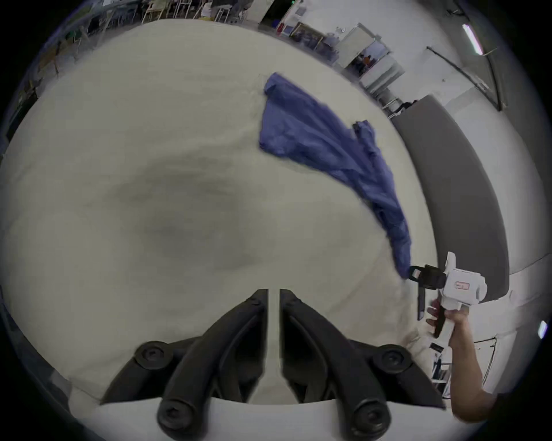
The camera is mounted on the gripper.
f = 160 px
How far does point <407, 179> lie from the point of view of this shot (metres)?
Approx. 0.615 metres.
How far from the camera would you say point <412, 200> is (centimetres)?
Approx. 56.7 centimetres.
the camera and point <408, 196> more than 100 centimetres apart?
No.
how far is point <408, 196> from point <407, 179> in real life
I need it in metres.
Approx. 0.150 metres.
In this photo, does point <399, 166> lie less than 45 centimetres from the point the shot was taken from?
No.
